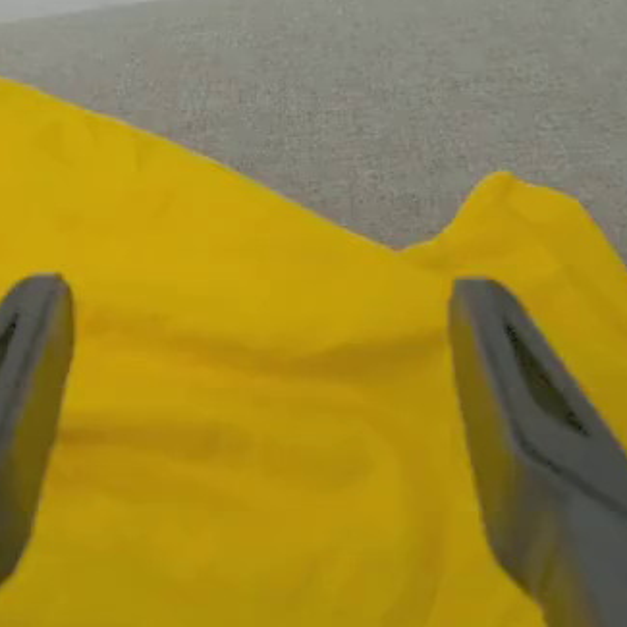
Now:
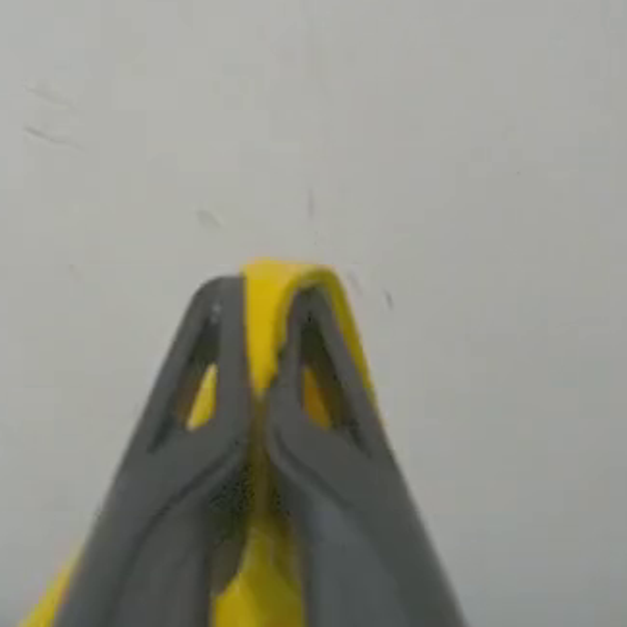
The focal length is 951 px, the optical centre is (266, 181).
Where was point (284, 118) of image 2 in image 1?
out of view
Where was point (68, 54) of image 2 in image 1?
out of view
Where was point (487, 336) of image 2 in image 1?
out of view
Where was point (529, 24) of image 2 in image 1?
out of view
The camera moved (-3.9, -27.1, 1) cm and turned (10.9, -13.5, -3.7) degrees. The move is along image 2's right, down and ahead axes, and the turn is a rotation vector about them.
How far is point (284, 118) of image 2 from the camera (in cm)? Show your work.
Same point in image 1: out of view, so can't triangulate
Estimated depth ≈ 51.9 cm
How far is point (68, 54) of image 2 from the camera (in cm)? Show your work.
Same point in image 1: out of view, so can't triangulate
Estimated depth ≈ 53.4 cm
